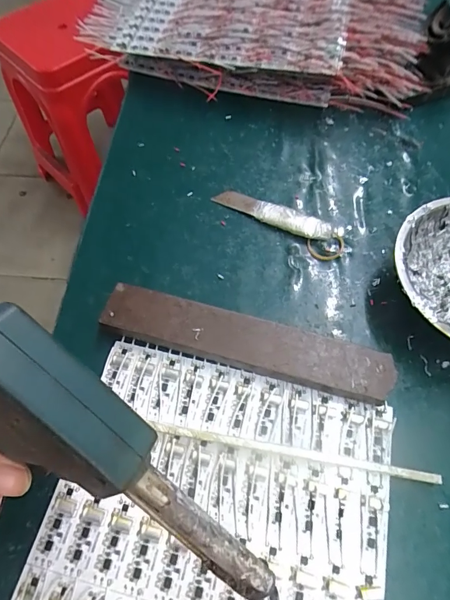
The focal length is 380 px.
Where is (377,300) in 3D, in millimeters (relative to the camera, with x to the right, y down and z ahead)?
(115, 0, 289)

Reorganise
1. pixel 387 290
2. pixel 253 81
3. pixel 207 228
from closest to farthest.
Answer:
pixel 387 290, pixel 207 228, pixel 253 81

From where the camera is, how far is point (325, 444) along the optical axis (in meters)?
0.24

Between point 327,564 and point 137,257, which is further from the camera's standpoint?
point 137,257

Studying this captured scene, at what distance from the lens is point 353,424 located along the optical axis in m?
0.25

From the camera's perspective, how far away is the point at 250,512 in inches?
8.98

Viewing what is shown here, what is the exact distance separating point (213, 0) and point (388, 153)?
0.689 feet

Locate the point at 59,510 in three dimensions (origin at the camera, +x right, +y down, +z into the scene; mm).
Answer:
(-99, 125, 228)

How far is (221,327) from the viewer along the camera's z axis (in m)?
0.27

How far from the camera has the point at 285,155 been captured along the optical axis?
0.35 metres

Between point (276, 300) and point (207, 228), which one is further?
point (207, 228)

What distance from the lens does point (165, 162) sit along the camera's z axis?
1.173 feet

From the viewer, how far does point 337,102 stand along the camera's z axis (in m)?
0.37

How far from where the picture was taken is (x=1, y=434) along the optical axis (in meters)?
0.15

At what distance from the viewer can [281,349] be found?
0.840 feet

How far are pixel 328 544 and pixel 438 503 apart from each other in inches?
2.83

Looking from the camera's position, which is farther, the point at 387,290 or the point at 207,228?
the point at 207,228

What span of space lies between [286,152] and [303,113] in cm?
5.7

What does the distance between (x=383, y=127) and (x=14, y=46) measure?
105.0 cm

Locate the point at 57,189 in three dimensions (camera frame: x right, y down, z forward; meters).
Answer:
(-0.602, -0.398, 1.381)

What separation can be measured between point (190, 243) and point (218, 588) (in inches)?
9.10

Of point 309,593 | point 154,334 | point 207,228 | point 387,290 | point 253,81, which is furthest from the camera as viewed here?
point 253,81

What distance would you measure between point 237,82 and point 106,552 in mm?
411
